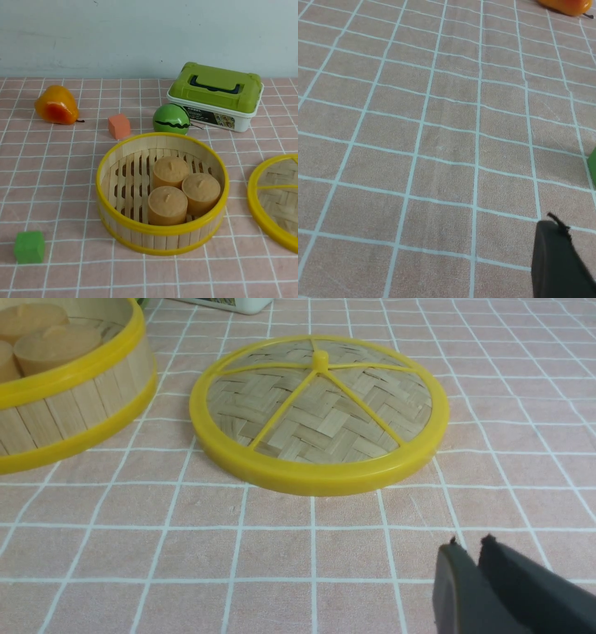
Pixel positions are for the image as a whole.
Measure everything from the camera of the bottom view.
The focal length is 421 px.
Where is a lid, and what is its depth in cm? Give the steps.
Location: (319, 414)
Edges: (189, 409), (447, 422)
Size in the image = √((447 − 189)² + (422 − 409)²) = 258 px
Physical size ≈ 21.3 cm
Distance = focal length × physical size ÷ size in the image = 421 × 21.3 ÷ 258 = 34.8 cm
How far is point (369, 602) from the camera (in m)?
0.244
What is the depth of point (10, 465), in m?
0.315
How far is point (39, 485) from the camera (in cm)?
30.9
